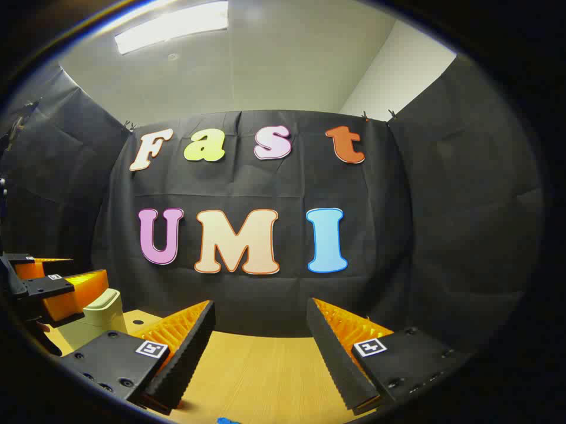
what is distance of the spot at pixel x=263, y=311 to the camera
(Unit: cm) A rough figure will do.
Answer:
66
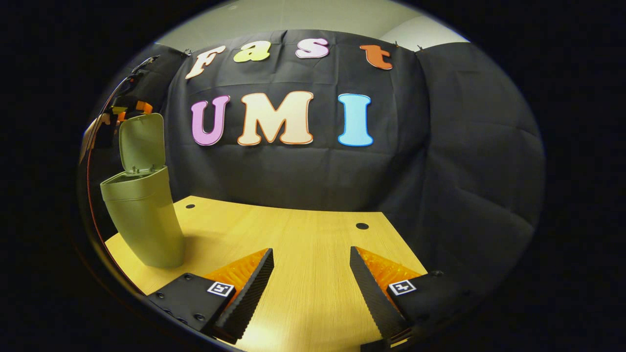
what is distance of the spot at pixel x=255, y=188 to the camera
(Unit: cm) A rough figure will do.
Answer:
75
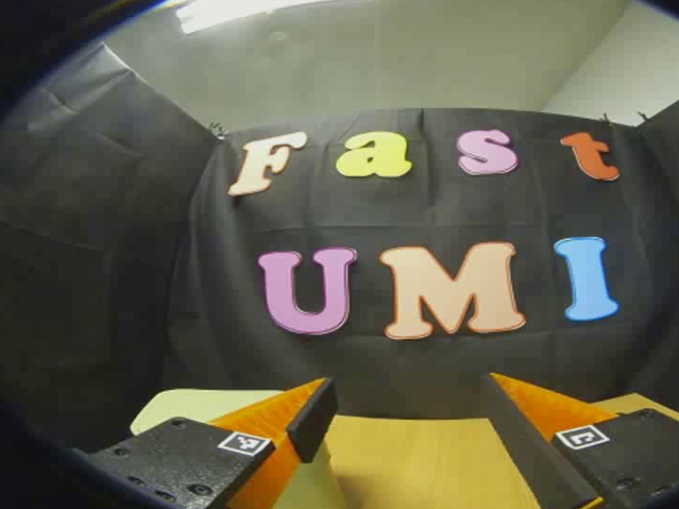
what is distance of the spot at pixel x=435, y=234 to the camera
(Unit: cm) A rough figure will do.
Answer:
75
